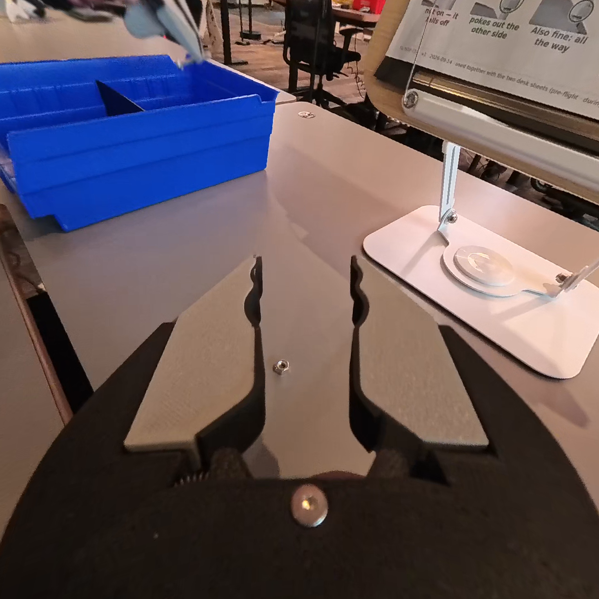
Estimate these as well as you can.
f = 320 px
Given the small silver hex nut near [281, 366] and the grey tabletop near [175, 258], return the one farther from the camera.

Probably the grey tabletop.

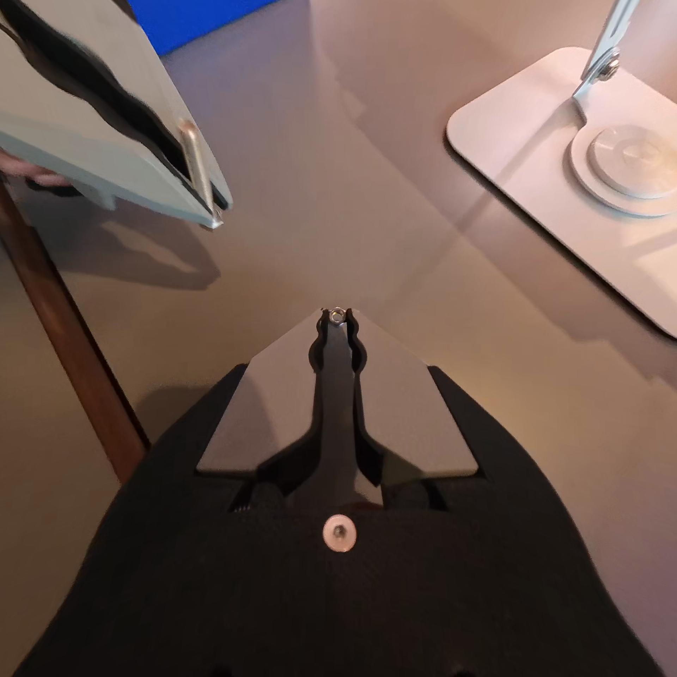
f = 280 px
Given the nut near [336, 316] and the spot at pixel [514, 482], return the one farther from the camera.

Probably the nut near [336, 316].

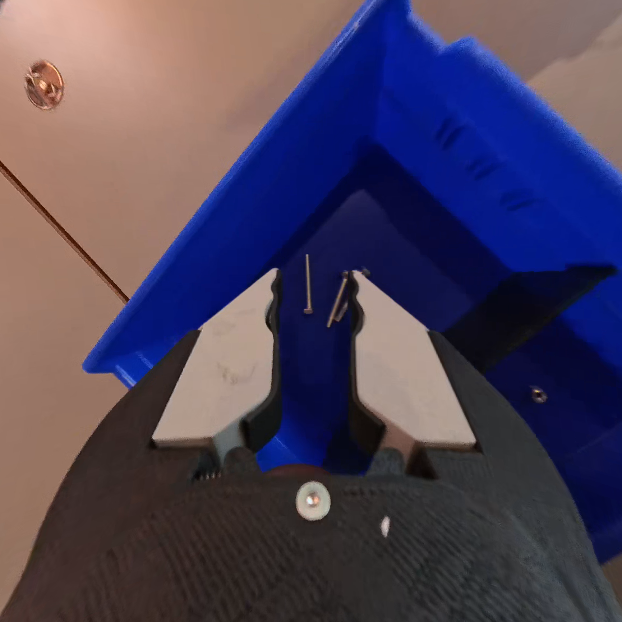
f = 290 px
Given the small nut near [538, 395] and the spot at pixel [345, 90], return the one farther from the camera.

Probably the small nut near [538, 395].

